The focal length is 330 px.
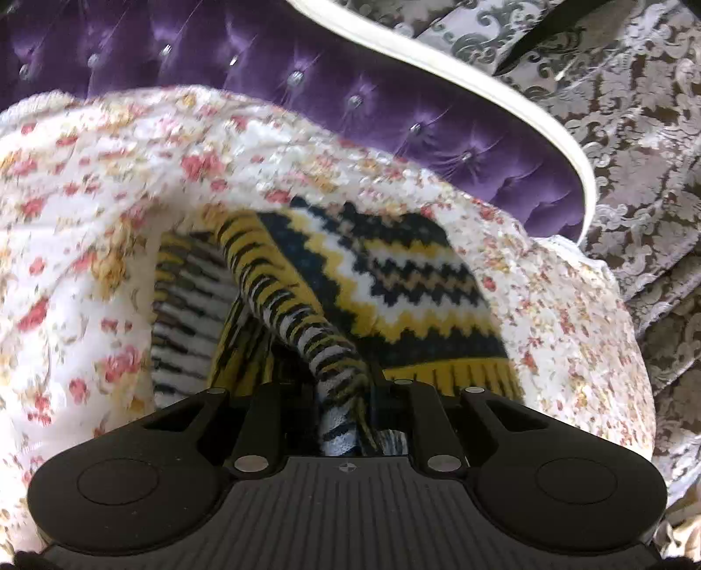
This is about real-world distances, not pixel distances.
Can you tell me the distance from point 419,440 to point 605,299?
761 mm

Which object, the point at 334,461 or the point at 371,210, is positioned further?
the point at 371,210

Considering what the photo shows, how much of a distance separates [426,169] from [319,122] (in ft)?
0.542

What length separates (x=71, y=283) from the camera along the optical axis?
13.0 cm

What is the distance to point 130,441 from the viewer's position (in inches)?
2.30

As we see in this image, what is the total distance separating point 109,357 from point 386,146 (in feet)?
1.416

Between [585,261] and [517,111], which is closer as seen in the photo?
[517,111]

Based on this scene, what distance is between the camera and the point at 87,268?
5.46 inches

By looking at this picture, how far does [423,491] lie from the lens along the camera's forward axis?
2.04 inches

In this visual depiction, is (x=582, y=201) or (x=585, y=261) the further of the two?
(x=585, y=261)

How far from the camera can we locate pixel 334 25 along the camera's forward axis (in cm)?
33.5

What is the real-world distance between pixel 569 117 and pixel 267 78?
1.692 feet

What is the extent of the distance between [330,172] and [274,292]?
0.229m

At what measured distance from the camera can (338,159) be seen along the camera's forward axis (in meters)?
0.355

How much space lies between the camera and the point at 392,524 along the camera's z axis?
4.4cm

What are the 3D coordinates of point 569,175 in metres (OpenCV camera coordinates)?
(0.418, -0.219, 0.476)

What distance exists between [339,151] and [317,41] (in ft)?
0.571

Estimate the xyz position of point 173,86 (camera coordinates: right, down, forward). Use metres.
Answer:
(-0.215, -0.255, 0.303)

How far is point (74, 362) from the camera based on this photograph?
12.2cm

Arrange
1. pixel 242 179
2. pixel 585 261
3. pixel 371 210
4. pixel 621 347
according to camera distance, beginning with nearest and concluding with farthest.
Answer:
pixel 242 179 → pixel 371 210 → pixel 621 347 → pixel 585 261

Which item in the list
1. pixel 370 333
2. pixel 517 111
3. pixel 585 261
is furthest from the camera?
pixel 585 261

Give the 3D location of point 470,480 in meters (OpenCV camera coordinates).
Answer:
(0.025, 0.038, 0.055)

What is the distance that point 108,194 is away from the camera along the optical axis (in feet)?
0.626
